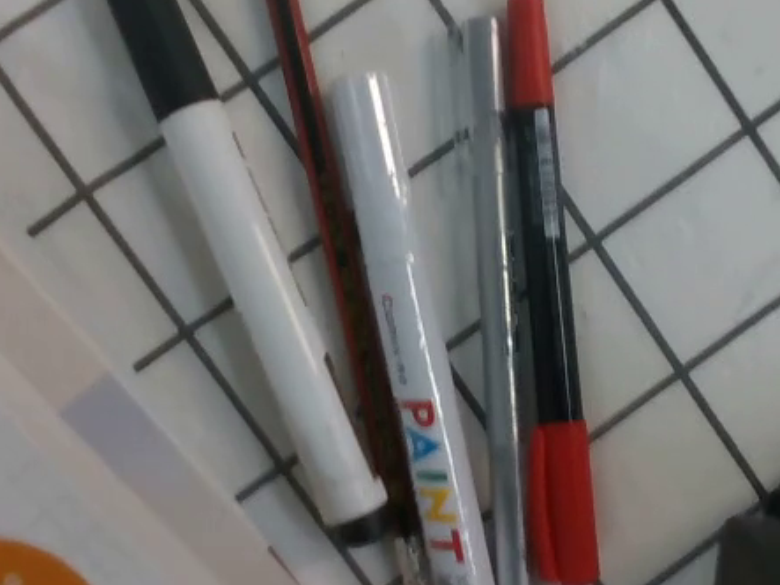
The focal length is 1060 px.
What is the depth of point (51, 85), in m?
0.254
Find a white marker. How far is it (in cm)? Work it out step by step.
Location: (257, 319)
Opposite edges: (213, 258), (275, 232)
Size in the image = √((275 − 213)² + (258 − 232)²) = 67 px
Actual size ≈ 1.6 cm
Depth = focal length × actual size ÷ size in the image = 1060 × 1.6 ÷ 67 = 25.3 cm
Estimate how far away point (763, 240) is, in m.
0.268
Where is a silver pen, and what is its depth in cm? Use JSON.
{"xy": [493, 326], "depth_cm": 25.8}
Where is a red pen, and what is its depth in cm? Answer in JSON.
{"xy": [543, 312], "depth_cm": 25.6}
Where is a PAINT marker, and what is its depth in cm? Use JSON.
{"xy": [416, 418], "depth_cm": 25.2}
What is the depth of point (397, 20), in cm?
26.0
